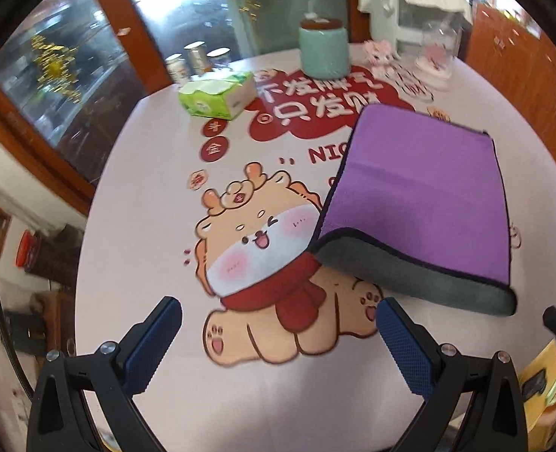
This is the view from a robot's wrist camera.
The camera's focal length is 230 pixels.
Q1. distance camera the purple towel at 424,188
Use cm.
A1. 27 centimetres

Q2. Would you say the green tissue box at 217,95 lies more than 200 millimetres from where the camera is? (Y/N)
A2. Y

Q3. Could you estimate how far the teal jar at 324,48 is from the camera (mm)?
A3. 356 millimetres

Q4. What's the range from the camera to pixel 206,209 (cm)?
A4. 32 centimetres

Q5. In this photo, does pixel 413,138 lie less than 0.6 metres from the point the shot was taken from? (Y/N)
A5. Y

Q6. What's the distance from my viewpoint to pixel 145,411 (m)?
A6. 0.20 metres

